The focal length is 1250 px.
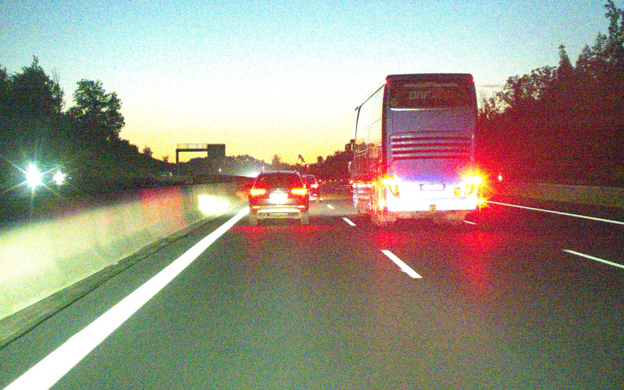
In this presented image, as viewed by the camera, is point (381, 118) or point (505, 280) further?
point (381, 118)

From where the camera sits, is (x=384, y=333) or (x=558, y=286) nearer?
(x=384, y=333)

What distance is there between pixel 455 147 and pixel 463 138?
0.28 m

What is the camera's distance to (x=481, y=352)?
10.7 meters

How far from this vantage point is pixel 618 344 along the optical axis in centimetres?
1140

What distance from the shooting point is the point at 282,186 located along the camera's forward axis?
34.6 meters

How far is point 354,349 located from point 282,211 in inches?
928

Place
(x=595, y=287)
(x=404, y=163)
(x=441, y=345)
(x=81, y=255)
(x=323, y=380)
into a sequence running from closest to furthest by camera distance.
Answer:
1. (x=323, y=380)
2. (x=441, y=345)
3. (x=595, y=287)
4. (x=81, y=255)
5. (x=404, y=163)

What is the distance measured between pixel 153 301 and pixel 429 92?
687 inches

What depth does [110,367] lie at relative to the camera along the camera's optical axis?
9.77 meters

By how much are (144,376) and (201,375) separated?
0.42 meters

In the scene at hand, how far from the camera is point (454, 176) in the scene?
3110 centimetres

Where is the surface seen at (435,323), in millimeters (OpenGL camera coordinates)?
(1271, -1312, -12879)

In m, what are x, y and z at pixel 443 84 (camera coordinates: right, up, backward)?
(3.26, 2.74, -31.17)

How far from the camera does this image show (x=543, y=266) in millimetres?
20041

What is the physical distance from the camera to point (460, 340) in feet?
37.3

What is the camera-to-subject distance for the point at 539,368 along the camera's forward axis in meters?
9.82

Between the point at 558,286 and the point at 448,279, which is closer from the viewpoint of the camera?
the point at 558,286

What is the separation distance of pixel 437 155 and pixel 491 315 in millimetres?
17835

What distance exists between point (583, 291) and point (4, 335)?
7616mm

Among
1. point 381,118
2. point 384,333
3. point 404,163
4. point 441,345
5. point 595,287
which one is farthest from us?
point 381,118

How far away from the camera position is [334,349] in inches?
430

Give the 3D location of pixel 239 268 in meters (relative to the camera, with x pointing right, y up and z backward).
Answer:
(-1.15, -1.16, -19.93)
